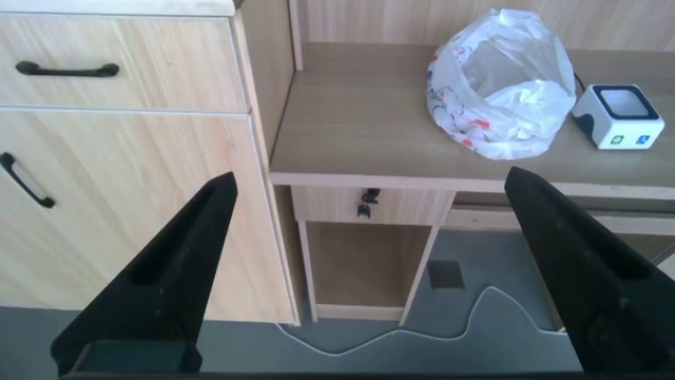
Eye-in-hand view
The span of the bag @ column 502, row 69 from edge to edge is 0.233 metres.
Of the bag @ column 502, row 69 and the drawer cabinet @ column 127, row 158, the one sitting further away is the bag.
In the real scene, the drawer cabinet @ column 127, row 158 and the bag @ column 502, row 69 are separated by 0.670 metres, point to point.
